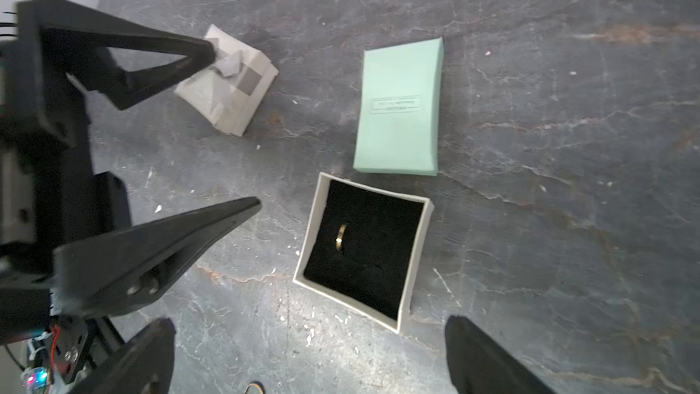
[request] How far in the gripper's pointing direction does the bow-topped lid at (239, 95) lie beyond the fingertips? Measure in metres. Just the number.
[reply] 0.189
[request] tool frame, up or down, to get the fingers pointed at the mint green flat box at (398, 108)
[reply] up
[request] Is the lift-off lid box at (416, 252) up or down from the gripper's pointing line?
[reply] down
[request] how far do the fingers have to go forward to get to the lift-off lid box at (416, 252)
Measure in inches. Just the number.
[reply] 2.7
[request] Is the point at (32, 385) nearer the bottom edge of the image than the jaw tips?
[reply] yes
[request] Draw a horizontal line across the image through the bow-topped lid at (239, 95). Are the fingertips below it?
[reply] yes
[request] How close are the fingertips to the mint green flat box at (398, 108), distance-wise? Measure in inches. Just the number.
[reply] 5.3
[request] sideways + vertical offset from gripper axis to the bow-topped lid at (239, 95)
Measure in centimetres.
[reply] 6.6 left; 3.3 up
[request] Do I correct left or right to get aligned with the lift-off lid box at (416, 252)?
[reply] right
